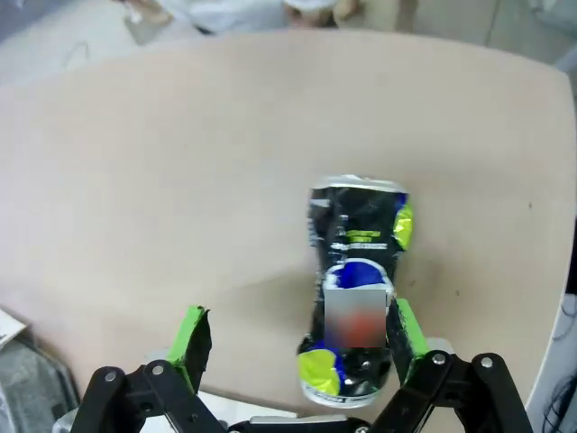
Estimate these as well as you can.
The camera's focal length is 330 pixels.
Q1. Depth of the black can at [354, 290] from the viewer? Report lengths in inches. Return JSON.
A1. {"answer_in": 6.8}

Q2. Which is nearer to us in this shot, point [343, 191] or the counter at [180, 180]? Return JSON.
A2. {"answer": "point [343, 191]"}

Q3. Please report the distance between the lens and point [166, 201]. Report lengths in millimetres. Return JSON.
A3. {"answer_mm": 250}

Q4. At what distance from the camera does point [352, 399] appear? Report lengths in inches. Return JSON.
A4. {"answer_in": 6.5}

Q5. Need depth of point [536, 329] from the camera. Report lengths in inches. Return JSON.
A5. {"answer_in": 7.4}

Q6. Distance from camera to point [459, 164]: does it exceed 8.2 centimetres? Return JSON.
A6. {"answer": true}

